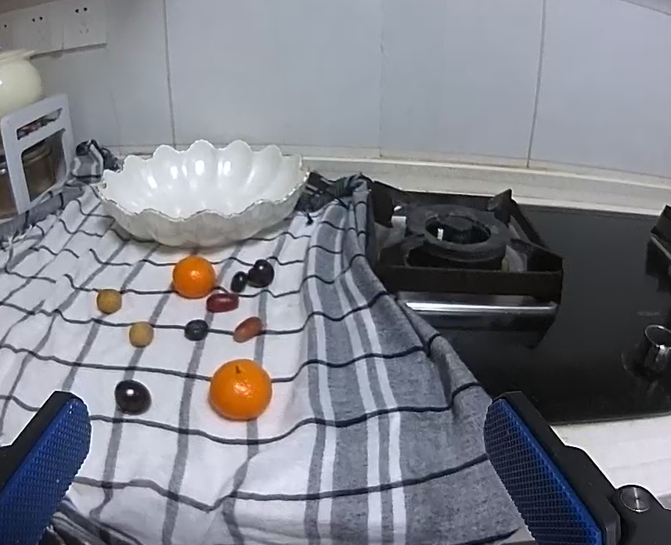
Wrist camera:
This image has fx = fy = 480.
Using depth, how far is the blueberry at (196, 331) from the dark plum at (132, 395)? Best guess: 3.9 inches.
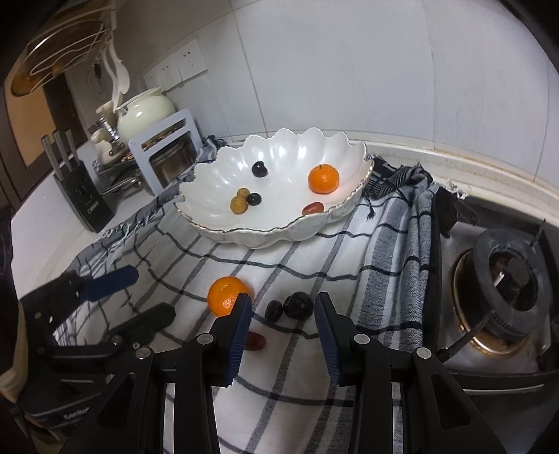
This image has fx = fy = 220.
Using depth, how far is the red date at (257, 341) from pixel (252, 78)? Best guess: 17.5 inches.
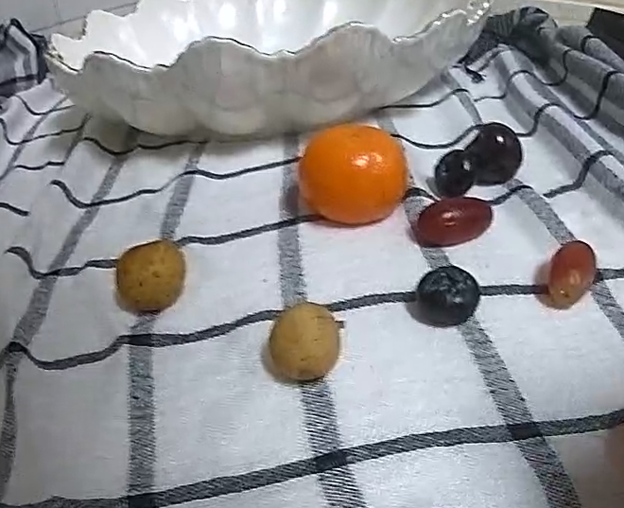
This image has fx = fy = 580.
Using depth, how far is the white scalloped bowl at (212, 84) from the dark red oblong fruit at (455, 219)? Best guess: 5.2 inches.
